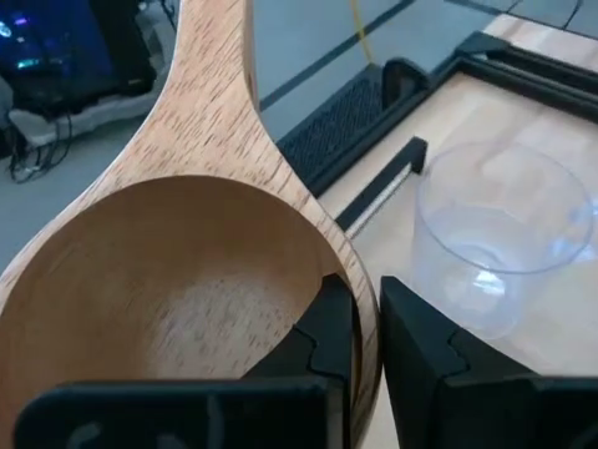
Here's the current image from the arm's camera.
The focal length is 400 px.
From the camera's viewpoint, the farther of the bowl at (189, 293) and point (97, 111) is point (97, 111).
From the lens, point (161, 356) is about one hundred nineteen millimetres away.
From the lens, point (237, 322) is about one hundred twenty millimetres away.
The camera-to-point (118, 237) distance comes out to one hundred seven millimetres.
